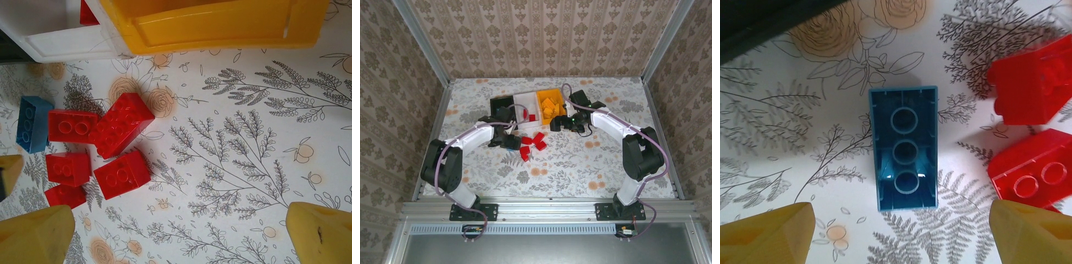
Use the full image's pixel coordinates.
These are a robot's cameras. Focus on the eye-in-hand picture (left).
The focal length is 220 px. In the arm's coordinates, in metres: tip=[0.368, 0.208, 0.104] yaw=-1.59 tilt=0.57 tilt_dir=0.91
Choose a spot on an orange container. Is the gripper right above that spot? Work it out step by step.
Orange container: at (220, 21)
Where the gripper would land: (229, 164)
Error right in the image ≈ 0.003 m
Error up in the image ≈ 0.094 m
Image right, in the arm's axes = (cos(yaw), sin(yaw)) = (cos(-1.59), sin(-1.59)) = (-0.019, -1.000)
Image up, in the arm's axes = (-sin(yaw), cos(yaw)) = (1.000, -0.019)
Move = error right × image right + error up × image up = 0.003 × (-0.019, -1.000) + 0.094 × (1.000, -0.019) = (0.094, -0.005) m
Goal = tip + move = (0.368, 0.208) + (0.094, -0.005) = (0.462, 0.203) m
Distance to move = √(0.094² + (-0.005)²) = 0.094 m
Lined up (within 0.02 m)? 0.094 ≥ 0.02, so no
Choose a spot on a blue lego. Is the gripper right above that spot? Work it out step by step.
Blue lego: at (33, 124)
Where the gripper would land: (229, 164)
Error right in the image ≈ -0.231 m
Error up in the image ≈ 0.030 m
Image right, in the arm's axes = (cos(yaw), sin(yaw)) = (cos(-1.59), sin(-1.59)) = (-0.019, -1.000)
Image up, in the arm's axes = (-sin(yaw), cos(yaw)) = (1.000, -0.019)
Move = error right × image right + error up × image up = -0.231 × (-0.019, -1.000) + 0.030 × (1.000, -0.019) = (0.034, 0.230) m
Goal = tip + move = (0.368, 0.208) + (0.034, 0.230) = (0.402, 0.438) m
Distance to move = √(0.034² + 0.230²) = 0.232 m
Lined up (within 0.02 m)? 0.232 ≥ 0.02, so no
